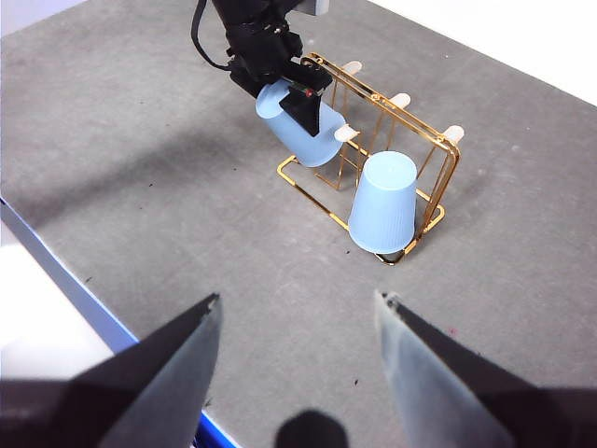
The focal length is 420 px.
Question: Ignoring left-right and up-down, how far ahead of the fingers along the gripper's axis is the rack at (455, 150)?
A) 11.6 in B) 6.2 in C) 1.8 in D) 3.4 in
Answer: A

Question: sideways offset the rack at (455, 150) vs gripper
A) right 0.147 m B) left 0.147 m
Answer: A

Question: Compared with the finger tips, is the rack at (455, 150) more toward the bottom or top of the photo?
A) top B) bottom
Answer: A

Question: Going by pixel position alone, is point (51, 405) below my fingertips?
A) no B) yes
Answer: B

